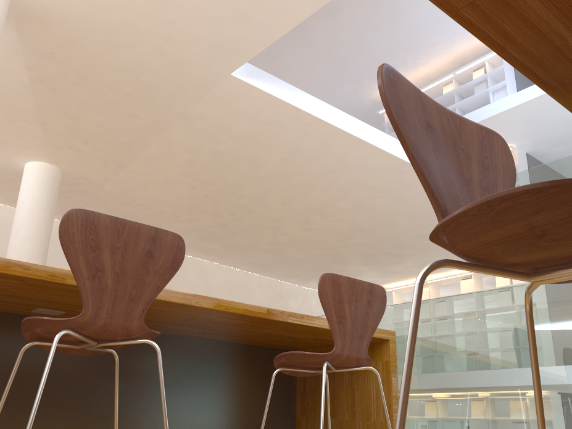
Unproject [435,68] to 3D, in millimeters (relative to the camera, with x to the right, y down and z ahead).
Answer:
(3112, -3034, 11478)

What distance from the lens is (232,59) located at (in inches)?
191

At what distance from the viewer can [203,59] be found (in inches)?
191

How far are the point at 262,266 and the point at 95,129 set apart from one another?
15.8 feet

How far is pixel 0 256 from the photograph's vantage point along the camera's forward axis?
755 cm

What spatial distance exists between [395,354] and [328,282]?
3.10ft

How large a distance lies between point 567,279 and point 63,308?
1.99 metres

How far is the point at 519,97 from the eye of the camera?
329 inches

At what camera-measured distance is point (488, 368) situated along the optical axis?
2.53m

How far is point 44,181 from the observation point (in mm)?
6461

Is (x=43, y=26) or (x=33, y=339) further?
(x=43, y=26)

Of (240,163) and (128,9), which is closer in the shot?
(128,9)

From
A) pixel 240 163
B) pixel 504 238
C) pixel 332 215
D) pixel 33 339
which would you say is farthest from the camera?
pixel 332 215

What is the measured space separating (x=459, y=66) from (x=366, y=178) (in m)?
6.05

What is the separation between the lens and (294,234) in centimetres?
852

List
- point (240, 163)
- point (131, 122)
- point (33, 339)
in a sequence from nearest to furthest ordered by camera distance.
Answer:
point (33, 339)
point (131, 122)
point (240, 163)

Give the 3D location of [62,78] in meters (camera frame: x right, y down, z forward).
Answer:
(-2.06, -1.25, 5.03)

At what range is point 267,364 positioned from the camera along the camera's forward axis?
3166 mm

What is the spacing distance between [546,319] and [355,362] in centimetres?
92

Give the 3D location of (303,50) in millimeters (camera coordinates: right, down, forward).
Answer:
(346, -3175, 10640)

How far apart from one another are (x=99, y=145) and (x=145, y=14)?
227 centimetres

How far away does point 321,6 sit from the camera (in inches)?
170

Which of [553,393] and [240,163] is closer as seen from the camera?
[553,393]
